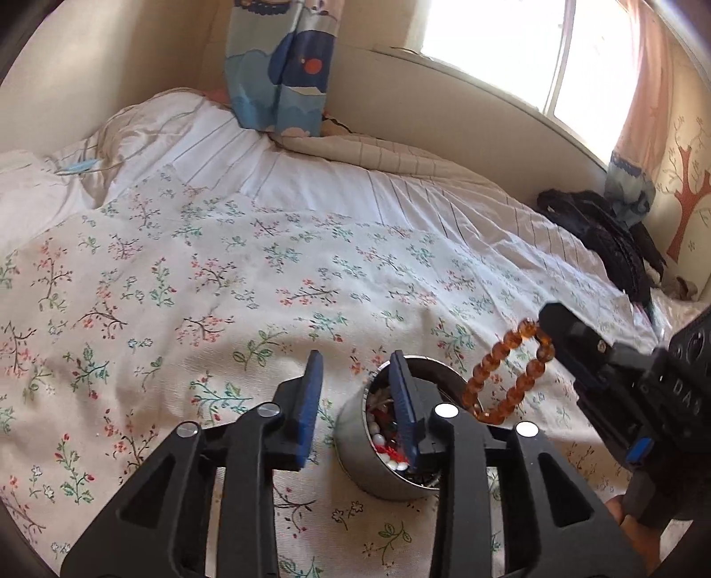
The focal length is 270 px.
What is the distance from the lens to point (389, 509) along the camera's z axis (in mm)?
136

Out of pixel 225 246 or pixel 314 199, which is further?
pixel 314 199

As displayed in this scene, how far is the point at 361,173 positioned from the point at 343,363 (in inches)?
21.99

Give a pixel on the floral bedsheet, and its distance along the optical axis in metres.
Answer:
(200, 289), 0.249 metres

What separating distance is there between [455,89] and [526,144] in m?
0.36

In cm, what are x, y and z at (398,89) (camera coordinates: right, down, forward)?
(15.6, -69.5, 75.5)

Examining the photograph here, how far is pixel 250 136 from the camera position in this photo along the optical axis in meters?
0.60

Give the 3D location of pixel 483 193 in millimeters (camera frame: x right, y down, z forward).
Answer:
(378, -280, 696)

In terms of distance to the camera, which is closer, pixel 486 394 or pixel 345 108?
pixel 486 394

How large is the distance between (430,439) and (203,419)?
0.14 metres

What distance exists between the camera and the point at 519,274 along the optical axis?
1.417 ft

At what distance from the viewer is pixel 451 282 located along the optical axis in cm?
36.7

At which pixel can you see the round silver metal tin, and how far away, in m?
(355, 449), 0.141 m

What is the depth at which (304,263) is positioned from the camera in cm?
31.4

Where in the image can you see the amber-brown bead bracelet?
[507,378]

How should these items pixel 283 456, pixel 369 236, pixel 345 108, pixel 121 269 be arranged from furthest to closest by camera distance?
pixel 345 108 > pixel 369 236 > pixel 121 269 > pixel 283 456

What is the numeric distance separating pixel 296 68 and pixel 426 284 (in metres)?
0.74

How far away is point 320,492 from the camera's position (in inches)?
5.17

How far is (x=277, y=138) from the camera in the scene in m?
0.69

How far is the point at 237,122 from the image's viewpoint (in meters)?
0.58
